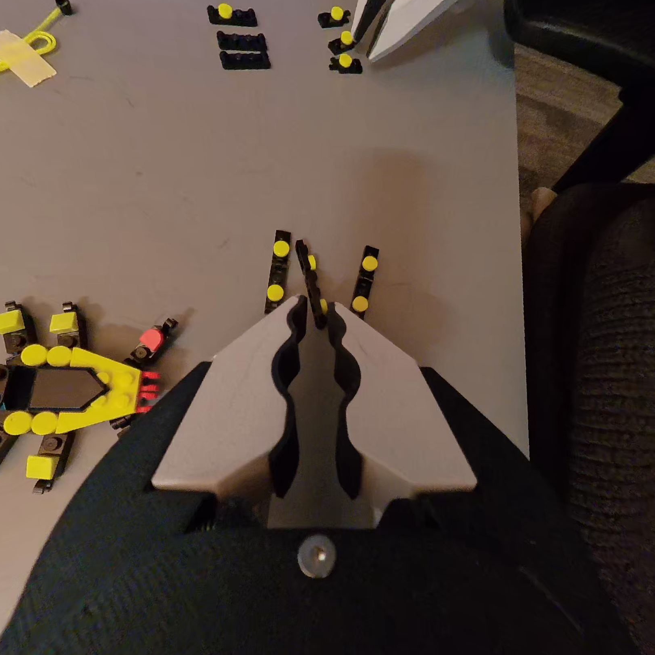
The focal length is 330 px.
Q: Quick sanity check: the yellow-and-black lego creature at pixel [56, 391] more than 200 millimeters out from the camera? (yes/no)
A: No.
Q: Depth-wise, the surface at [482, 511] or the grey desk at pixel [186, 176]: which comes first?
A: surface at [482, 511]
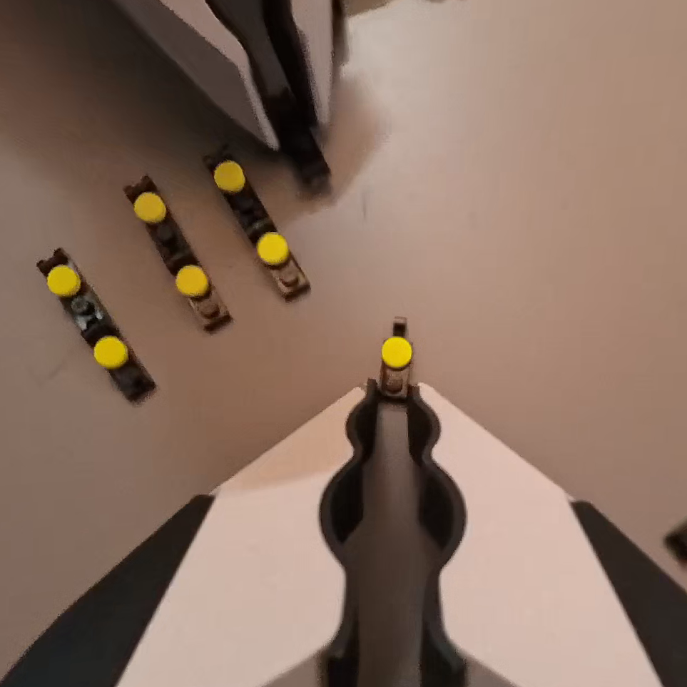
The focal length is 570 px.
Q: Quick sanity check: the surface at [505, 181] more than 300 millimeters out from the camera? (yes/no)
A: No.
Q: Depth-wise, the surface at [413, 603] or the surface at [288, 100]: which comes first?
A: surface at [413, 603]
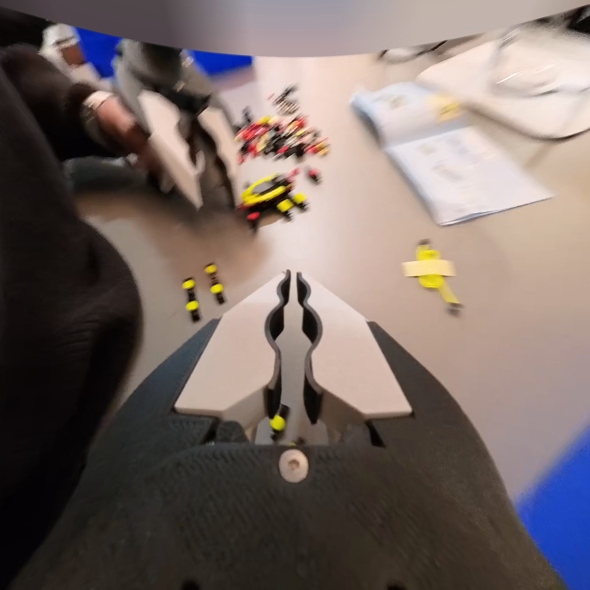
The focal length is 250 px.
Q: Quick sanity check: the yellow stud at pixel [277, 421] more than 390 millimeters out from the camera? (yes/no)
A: No.
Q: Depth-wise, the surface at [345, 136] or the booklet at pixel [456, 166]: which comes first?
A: booklet at pixel [456, 166]
